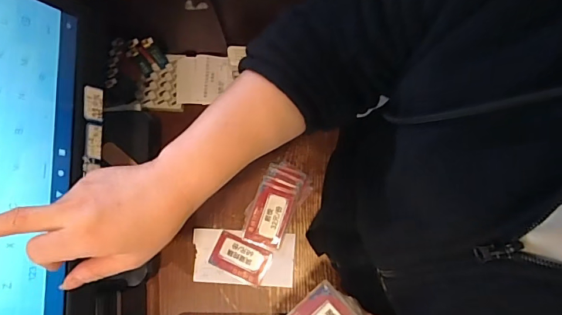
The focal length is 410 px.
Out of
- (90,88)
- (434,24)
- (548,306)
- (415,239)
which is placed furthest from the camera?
(90,88)

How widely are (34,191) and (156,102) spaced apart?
0.327 metres

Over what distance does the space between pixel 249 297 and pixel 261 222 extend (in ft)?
0.372

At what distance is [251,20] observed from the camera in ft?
2.287

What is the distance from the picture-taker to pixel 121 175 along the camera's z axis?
33.5cm

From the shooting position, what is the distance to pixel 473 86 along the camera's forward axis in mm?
228

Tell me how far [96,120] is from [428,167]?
1.127 feet

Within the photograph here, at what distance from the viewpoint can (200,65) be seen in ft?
2.245

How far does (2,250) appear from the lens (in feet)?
1.148

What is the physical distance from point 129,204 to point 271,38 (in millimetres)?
179

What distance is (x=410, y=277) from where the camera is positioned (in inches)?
12.63

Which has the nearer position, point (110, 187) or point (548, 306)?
point (548, 306)

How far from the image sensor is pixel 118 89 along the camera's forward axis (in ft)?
2.116

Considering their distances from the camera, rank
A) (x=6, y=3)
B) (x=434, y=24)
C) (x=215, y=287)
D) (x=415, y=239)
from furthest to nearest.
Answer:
(x=215, y=287) > (x=6, y=3) > (x=415, y=239) > (x=434, y=24)

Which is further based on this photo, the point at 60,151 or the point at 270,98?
the point at 60,151

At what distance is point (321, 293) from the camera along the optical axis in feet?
1.431

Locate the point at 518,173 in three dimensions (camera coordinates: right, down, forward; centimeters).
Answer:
(12.5, 0.8, 21.7)

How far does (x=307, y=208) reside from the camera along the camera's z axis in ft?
2.106

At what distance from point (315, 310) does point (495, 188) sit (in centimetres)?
26.2

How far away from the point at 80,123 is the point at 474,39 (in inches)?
14.71

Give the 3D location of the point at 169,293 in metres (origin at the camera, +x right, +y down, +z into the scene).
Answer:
(-0.165, 0.202, 0.611)

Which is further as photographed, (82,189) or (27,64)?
(27,64)

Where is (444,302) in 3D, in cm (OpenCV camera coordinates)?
(11.1, 9.9, 28.0)
